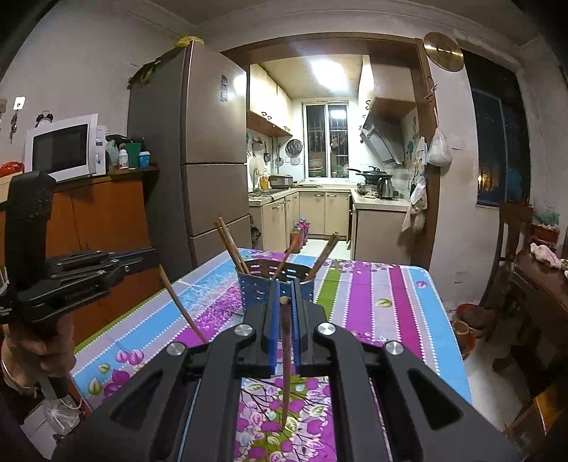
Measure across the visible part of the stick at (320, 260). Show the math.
True size ≈ 9.0 cm
Opposite edges: (309, 279), (337, 233)
Size in the image = √((337 − 309)² + (279 − 233)²) = 54 px
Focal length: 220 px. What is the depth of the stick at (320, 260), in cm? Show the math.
Distance = focal length × true size ÷ size in the image = 220 × 9.0 ÷ 54 = 36.7 cm
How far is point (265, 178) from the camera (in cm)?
308.9
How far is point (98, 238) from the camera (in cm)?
68.3
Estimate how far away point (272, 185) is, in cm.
315.4
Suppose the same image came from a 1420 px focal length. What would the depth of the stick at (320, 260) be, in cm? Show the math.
Distance = focal length × true size ÷ size in the image = 1420 × 9.0 ÷ 54 = 236.7 cm
